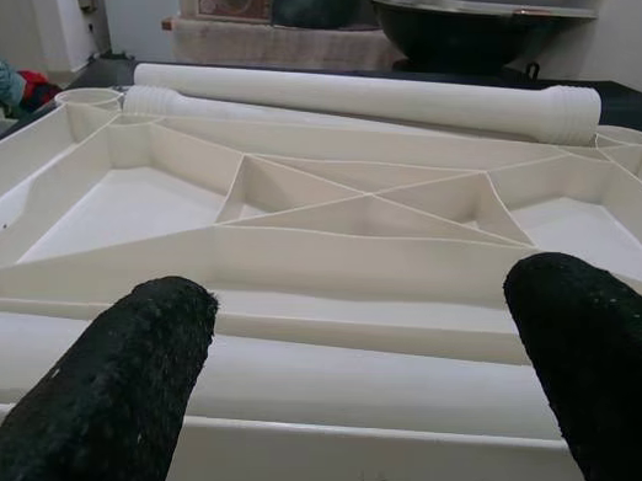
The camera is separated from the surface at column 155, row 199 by 32.6 centimetres.
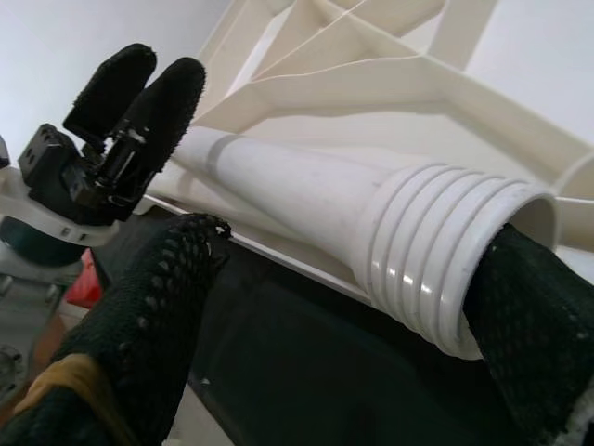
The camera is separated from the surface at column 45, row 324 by 23.5 centimetres.
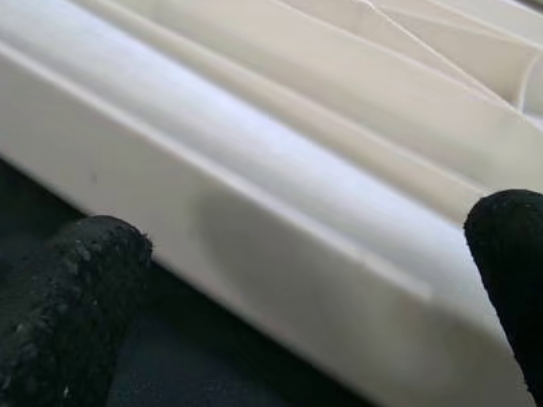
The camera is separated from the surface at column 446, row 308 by 11.0 centimetres.
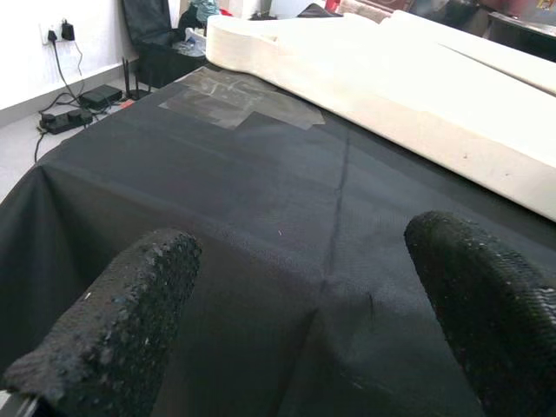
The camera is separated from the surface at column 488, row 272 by 6.9 centimetres.
